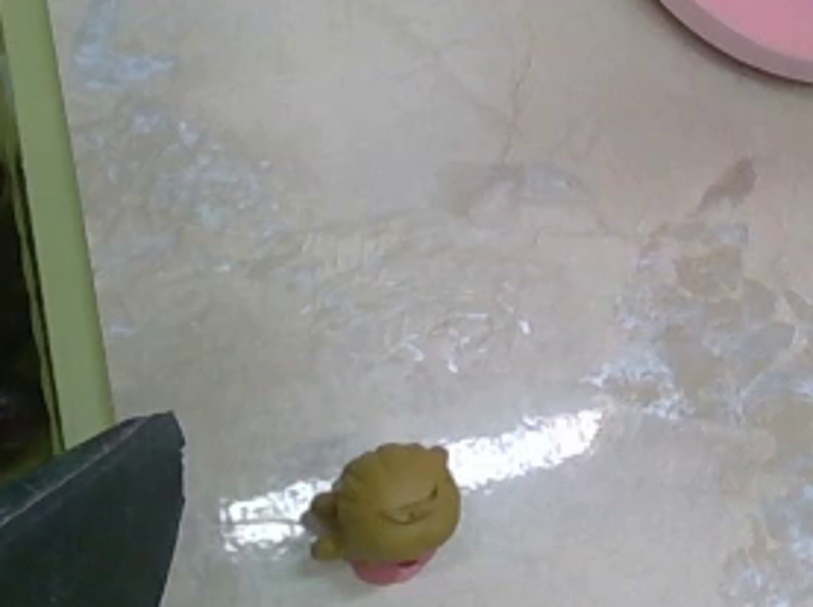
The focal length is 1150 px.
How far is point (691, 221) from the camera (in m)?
0.442
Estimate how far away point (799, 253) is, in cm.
45.2
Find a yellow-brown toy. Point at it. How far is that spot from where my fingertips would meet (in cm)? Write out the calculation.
Where the fingertips would meet: pixel (510, 442), depth: about 14.8 cm
Yellow-brown toy: pixel (388, 514), depth: about 32.0 cm
Forward = object depth - fingertip depth = 32.0 - 14.8 = 17.2 cm
Right of the fingertips: about -4.4 cm
Down from the fingertips: about 4.9 cm
Total distance = sqrt(forward^2 + right^2 + down^2) = sqrt(17.2^2 + (-4.4)^2 + 4.9^2) = 18.4 cm
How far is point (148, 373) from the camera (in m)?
0.363
